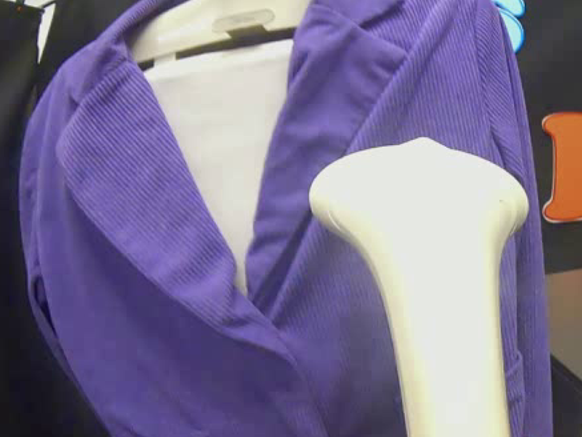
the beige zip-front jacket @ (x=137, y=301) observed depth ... not in frame
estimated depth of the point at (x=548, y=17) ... 86.2 cm
